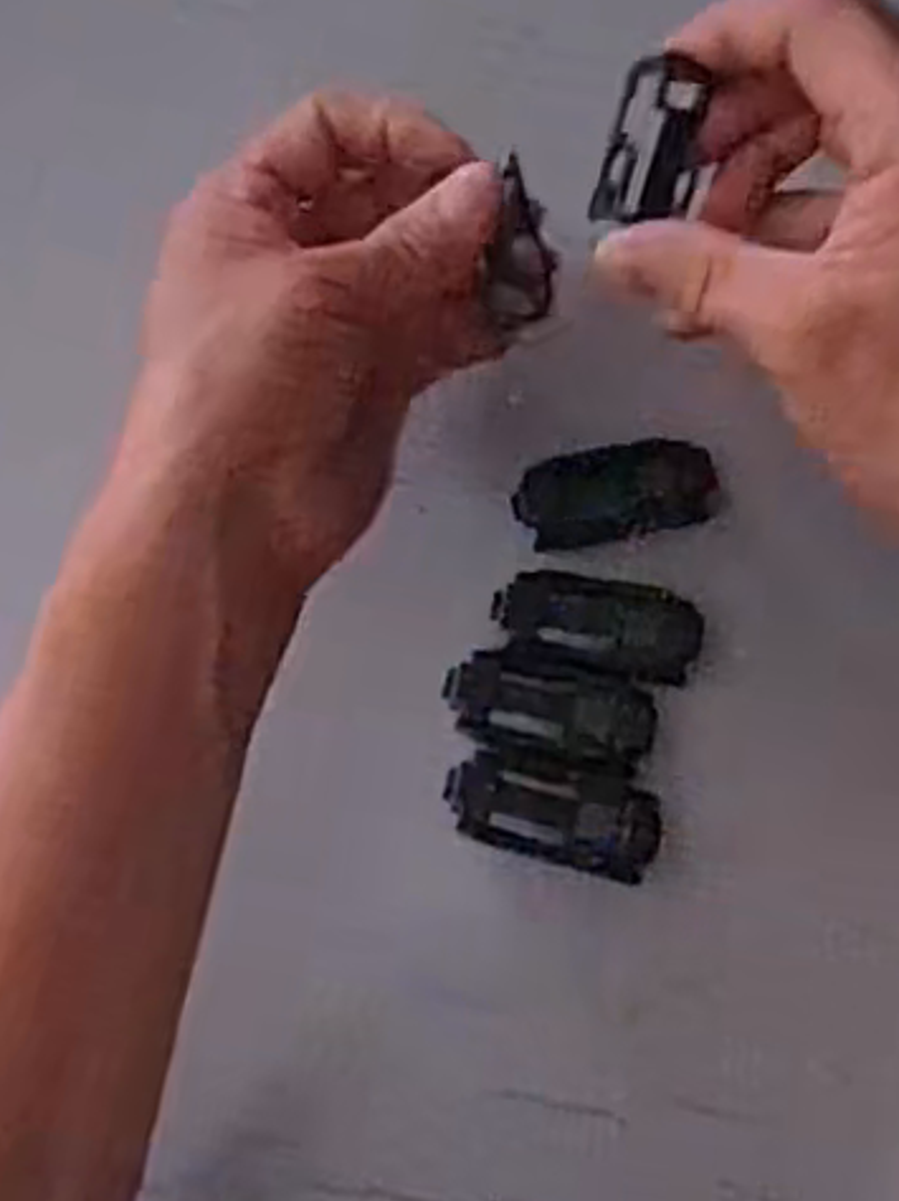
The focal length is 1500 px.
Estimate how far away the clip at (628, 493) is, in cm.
38.2
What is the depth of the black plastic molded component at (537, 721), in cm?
36.3
